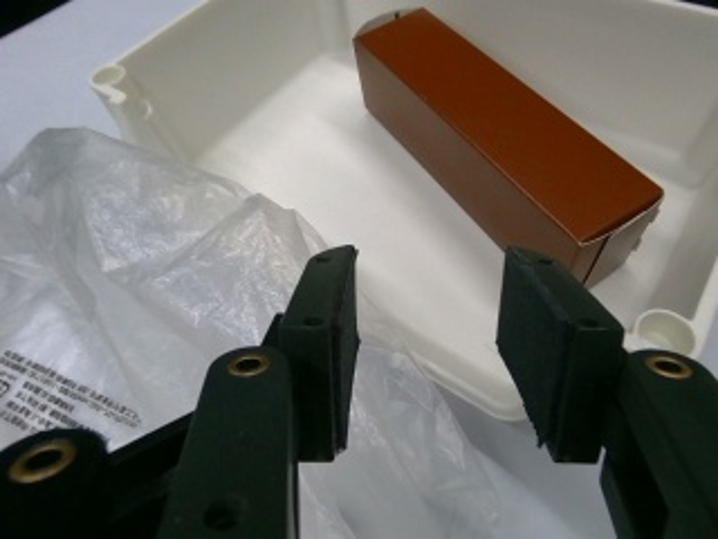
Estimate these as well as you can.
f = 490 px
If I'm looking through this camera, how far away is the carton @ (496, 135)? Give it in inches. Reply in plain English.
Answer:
The carton @ (496, 135) is at a depth of 9 in.
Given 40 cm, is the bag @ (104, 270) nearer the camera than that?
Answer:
Yes
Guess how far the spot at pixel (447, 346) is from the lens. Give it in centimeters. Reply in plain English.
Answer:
The spot at pixel (447, 346) has a depth from the camera of 23 cm.
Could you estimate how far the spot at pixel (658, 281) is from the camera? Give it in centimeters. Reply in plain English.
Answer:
The range from the camera to the spot at pixel (658, 281) is 23 cm.
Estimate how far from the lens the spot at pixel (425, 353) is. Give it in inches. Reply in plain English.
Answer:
The spot at pixel (425, 353) is at a depth of 9 in.
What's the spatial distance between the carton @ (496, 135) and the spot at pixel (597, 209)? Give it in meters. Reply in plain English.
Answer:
As the crow flies, the carton @ (496, 135) to the spot at pixel (597, 209) is 0.06 m.
